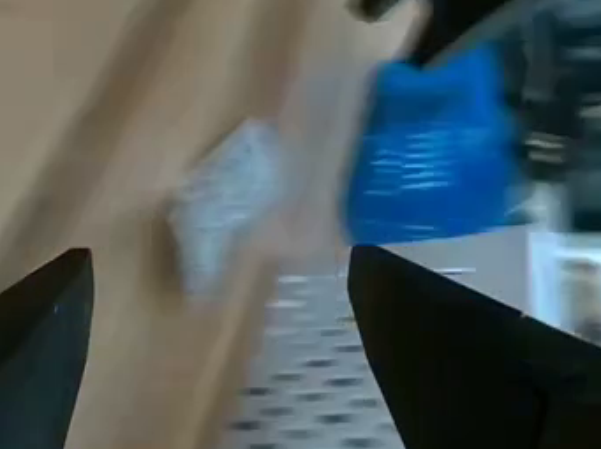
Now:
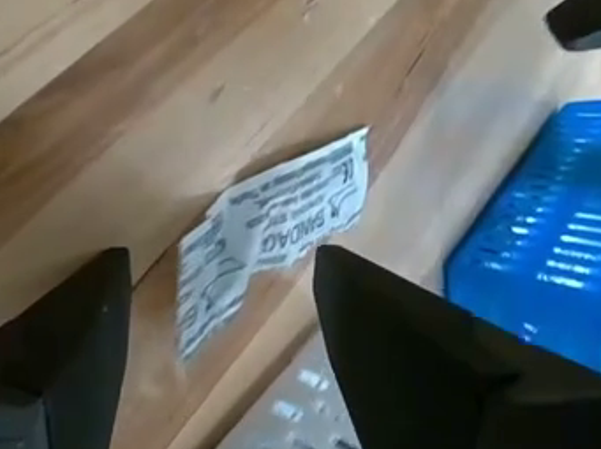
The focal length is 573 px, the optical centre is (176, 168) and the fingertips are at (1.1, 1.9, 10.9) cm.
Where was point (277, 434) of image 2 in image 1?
[290, 323]
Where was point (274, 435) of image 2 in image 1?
[289, 325]
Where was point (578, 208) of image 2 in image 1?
[412, 134]
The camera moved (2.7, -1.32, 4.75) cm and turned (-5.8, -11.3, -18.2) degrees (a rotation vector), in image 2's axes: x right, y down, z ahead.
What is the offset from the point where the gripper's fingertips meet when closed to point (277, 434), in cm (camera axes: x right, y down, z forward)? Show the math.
Match in image 1: (290, 323)
Lens distortion: small
With the camera's turn undone = (290, 323) rotated by (5.8, 11.3, 18.2) degrees = (359, 316)
Shift in y = 316 − 434 = -118 px
Pixels from centre = 316 − 168 = 148 px
Depth = (focal length × move down − pixels from centre × move ahead) ÷ shift = (573 × (-1.32) − 148 × 4.75) ÷ (-118) = (-756.36 − 703) ÷ (-118) = -1459.36 ÷ (-118) = 12.4 cm
Right of the camera = (x − centre x) × depth ÷ focal length = (277 − 176) × 12.4 ÷ 573 = 2.2 cm
Down from the camera = (y − centre y) × depth ÷ focal length = (434 − 168) × 12.4 ÷ 573 = 5.8 cm
From the fingertips = (right, down, depth) − fingertips = (2.2, 5.8, 12.4) − (1.1, 1.9, 10.9) = (1.1, 3.9, 1.5) cm
Between the fingers? no
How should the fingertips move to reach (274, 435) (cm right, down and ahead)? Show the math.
Match in image 1: (289, 325)
Lens distortion: small
With the camera's turn undone = (289, 325) rotated by (5.8, 11.3, 18.2) degrees = (358, 317)
Shift in y = 317 − 435 = -118 px
Pixels from centre = 317 − 168 = 149 px
Depth = (focal length × move down − pixels from centre × move ahead) ÷ shift = (573 × (-1.32) − 149 × 4.75) ÷ (-118) = (-756.36 − 707.75) ÷ (-118) = -1464.11 ÷ (-118) = 12.4 cm
Right of the camera = (x − centre x) × depth ÷ focal length = (274 − 176) × 12.4 ÷ 573 = 2.1 cm
Down from the camera = (y − centre y) × depth ÷ focal length = (435 − 168) × 12.4 ÷ 573 = 5.8 cm
From the fingertips = (right, down, depth) − fingertips = (2.1, 5.8, 12.4) − (1.1, 1.9, 10.9) = (1.0, 3.9, 1.5) cm
Between the fingers? no
